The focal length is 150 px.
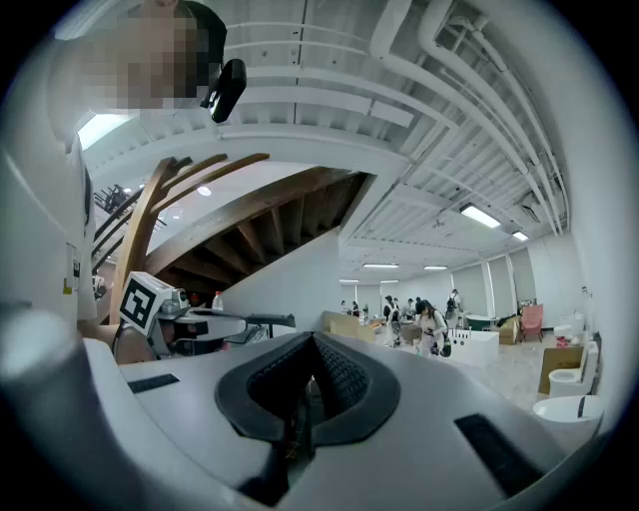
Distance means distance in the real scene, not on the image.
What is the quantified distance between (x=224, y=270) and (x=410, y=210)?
8.919ft

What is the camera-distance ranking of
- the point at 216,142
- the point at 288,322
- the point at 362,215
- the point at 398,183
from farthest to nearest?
the point at 362,215 > the point at 288,322 > the point at 398,183 > the point at 216,142

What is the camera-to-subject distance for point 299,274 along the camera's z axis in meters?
2.132

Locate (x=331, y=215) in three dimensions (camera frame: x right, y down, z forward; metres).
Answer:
(0.178, -0.547, 1.943)

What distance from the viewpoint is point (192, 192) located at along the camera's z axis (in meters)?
0.886

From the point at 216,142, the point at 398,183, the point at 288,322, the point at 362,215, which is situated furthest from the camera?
the point at 362,215

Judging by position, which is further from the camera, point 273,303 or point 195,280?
point 273,303

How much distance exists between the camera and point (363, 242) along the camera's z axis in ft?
10.431

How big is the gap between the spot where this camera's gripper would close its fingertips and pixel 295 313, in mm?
2073

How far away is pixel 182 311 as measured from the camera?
0.186m

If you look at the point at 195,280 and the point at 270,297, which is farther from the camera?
the point at 270,297

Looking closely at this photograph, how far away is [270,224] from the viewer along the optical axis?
1.264m

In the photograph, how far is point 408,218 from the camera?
7.479 feet

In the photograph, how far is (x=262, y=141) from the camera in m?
0.881

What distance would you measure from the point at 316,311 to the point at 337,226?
1383mm

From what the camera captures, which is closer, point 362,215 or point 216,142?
point 216,142

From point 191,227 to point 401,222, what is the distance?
112.25 inches

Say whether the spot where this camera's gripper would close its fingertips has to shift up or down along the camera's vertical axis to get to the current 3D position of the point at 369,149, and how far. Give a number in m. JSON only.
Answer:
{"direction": "up", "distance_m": 0.866}

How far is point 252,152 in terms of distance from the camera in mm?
958

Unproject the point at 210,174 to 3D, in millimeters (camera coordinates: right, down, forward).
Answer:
(-776, -591, 863)

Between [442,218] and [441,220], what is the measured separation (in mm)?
33

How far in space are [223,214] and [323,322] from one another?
1868mm

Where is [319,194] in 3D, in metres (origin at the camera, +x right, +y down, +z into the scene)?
(0.004, -0.577, 1.330)

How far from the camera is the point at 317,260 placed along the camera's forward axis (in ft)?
7.350

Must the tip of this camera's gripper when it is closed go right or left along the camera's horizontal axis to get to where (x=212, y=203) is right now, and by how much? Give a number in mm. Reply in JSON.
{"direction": "left", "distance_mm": 761}

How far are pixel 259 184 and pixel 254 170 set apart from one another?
0.484 feet

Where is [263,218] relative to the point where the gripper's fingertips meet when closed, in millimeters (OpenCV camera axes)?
(-443, -365, 1055)
